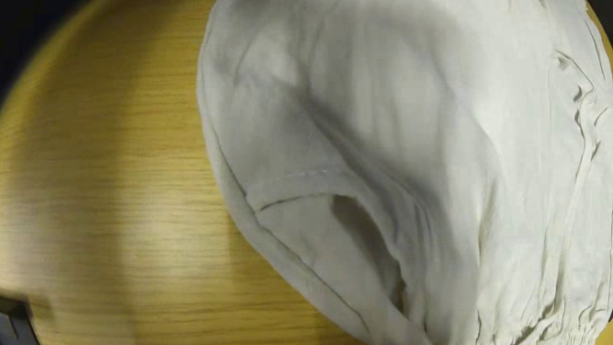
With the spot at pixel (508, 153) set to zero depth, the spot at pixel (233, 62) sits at -2.4 centimetres.
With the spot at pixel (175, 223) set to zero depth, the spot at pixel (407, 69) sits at 2.1 centimetres.
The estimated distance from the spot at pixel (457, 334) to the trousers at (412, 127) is 11.0 centimetres.
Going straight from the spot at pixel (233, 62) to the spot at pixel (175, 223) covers 6.9 centimetres.
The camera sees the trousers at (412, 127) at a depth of 11.6 centimetres.
